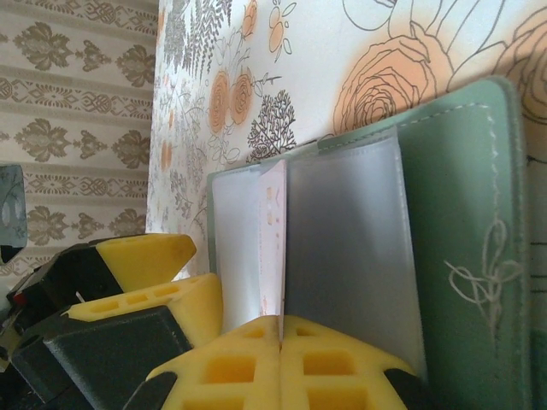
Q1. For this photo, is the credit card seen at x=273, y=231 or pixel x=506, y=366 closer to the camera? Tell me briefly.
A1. It looks like pixel x=506, y=366 is nearer.

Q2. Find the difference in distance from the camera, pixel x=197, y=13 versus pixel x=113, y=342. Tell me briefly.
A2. Depth difference is 0.160 metres.

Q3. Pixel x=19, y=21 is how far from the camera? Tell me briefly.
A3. About 0.485 metres.

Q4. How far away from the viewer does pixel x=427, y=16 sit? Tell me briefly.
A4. Roughly 0.074 metres.

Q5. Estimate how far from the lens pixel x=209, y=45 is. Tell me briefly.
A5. 0.235 metres.

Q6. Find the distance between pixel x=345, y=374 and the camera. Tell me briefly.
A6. Around 0.072 metres.

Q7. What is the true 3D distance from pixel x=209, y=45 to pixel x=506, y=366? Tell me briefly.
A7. I get 0.243 metres.

